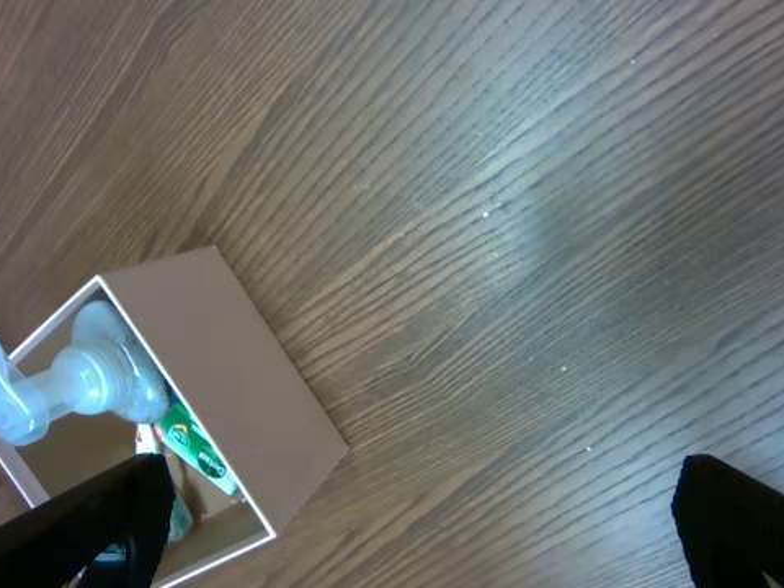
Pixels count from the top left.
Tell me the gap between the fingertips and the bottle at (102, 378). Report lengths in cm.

The gap is 27 cm.

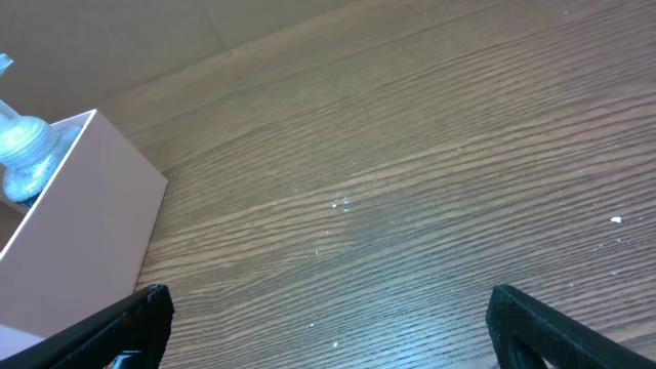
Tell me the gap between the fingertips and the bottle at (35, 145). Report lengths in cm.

The gap is 28 cm.

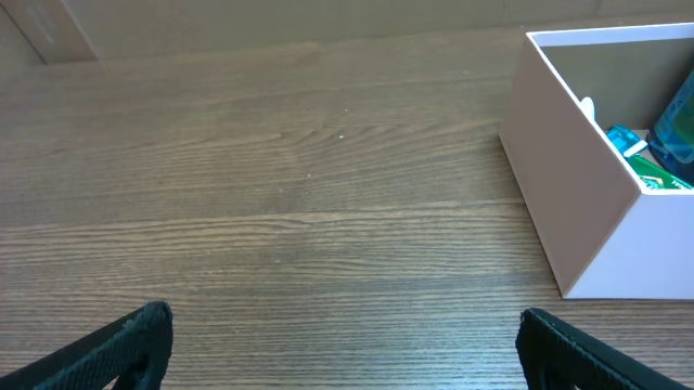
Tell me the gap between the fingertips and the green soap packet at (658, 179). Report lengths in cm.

The gap is 29 cm.

